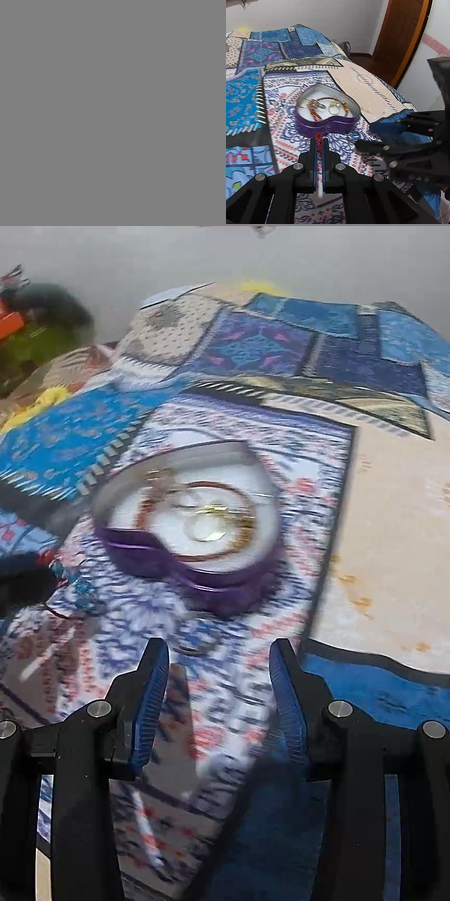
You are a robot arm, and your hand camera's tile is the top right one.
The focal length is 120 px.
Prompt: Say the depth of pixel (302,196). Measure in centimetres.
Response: About 11.6 centimetres

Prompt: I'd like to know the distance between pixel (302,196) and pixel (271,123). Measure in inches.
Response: About 4.8 inches

